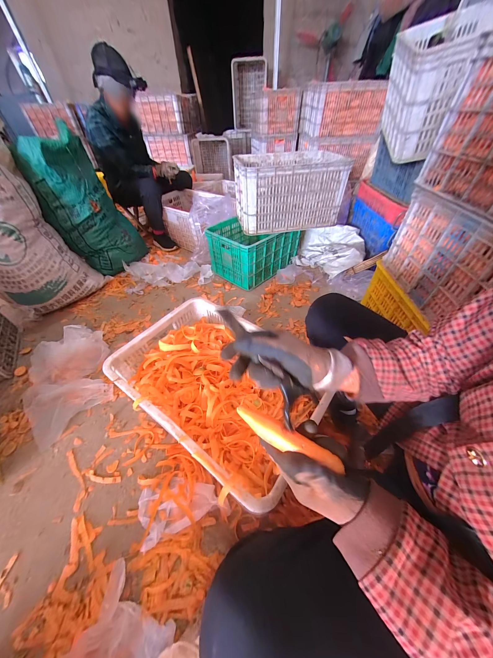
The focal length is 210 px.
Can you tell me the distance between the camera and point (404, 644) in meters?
0.174

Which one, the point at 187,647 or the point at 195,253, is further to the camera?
the point at 195,253

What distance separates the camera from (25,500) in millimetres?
577

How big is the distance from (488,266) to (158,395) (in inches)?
32.38

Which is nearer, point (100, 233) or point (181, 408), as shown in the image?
point (181, 408)

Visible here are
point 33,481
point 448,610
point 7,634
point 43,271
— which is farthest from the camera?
point 43,271

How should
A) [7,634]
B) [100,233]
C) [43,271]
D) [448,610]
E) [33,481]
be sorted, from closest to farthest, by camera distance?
[448,610], [7,634], [33,481], [43,271], [100,233]

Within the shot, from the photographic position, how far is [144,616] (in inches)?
16.89

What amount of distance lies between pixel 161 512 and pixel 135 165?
5.808 feet

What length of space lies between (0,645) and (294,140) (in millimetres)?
2794

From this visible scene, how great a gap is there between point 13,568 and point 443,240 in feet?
4.364

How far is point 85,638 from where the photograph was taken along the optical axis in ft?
1.283

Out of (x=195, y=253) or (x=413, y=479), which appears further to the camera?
(x=195, y=253)

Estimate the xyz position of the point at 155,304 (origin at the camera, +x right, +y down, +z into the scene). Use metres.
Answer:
(-0.492, -0.133, 1.130)

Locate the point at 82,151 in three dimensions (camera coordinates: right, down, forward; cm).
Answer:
(-81.9, -88.4, 104.4)

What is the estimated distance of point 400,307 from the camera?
2.314 ft

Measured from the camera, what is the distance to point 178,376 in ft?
1.971

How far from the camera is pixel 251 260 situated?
1.064 m

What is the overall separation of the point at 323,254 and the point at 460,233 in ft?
2.577

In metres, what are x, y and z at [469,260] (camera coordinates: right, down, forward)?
(0.520, -0.159, 0.488)

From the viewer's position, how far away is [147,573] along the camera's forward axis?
18.89 inches

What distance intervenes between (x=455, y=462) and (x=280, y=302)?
918 millimetres

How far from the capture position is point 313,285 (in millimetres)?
1180
